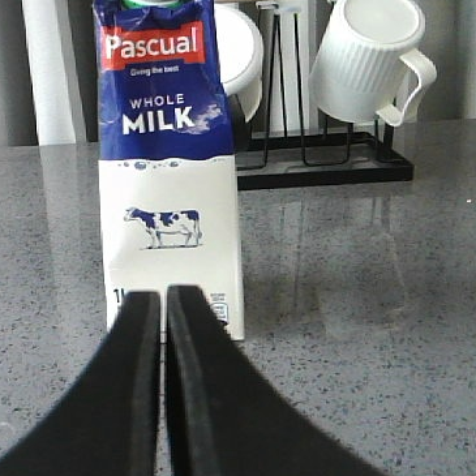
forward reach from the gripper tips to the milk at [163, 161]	7.7 inches
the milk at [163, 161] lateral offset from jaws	left: 0.1 inches
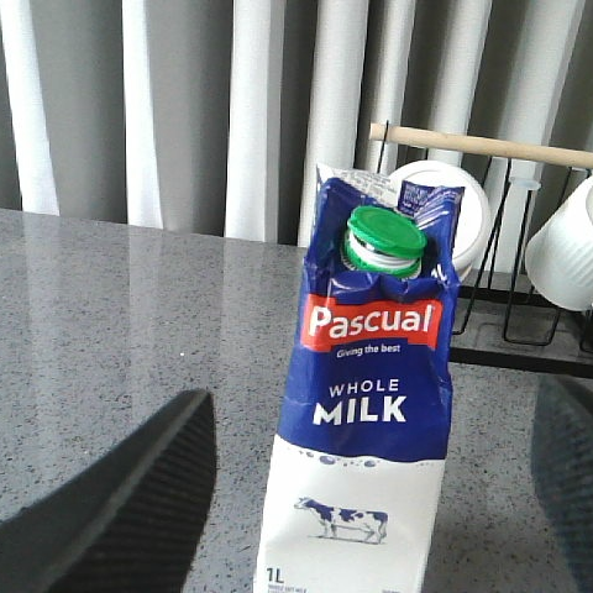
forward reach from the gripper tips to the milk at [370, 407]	3.9 inches
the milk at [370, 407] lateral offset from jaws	left: 0.2 inches
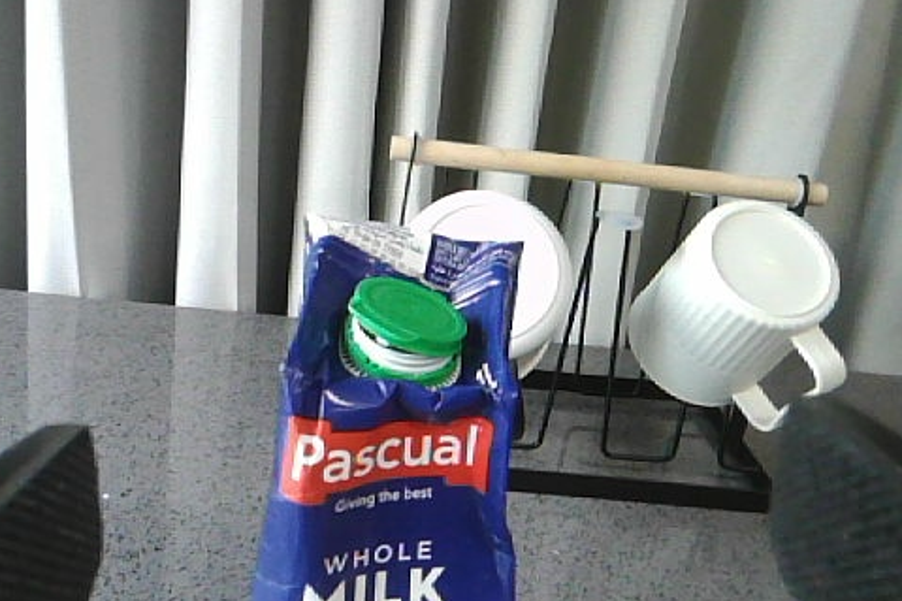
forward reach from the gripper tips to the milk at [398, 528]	3.6 inches
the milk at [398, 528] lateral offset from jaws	left: 0.5 inches
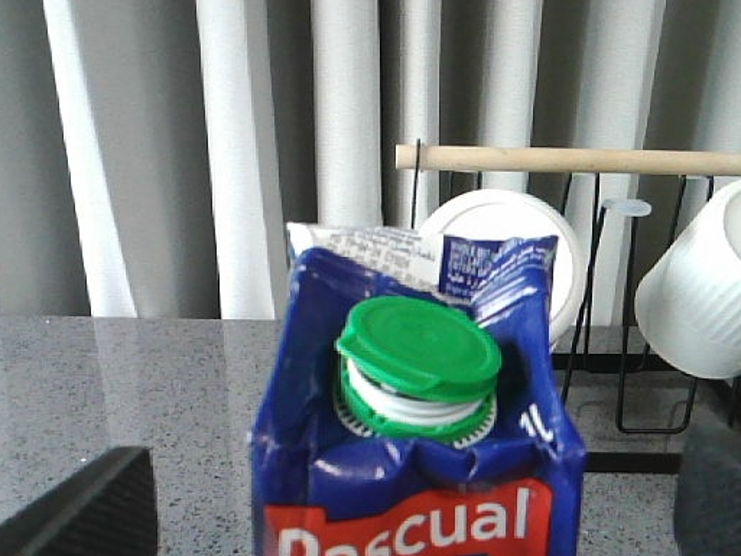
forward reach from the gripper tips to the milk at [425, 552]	0.3 inches
